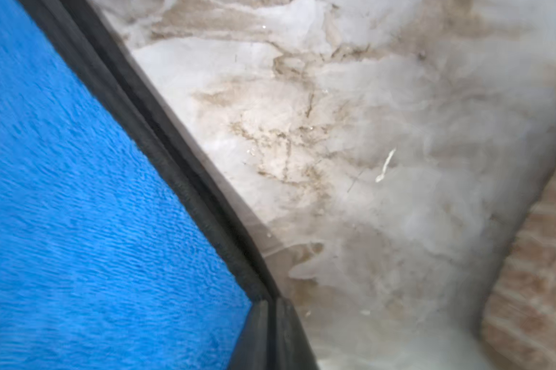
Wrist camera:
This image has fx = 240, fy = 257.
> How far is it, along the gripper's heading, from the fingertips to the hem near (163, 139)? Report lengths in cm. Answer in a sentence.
In the gripper's forward direction, the gap from the tips to the hem near (163, 139) measures 4.2 centimeters.
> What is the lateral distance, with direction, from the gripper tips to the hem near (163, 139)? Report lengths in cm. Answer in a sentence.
To line the gripper up with the hem near (163, 139), it needs to move 5.0 centimeters left.
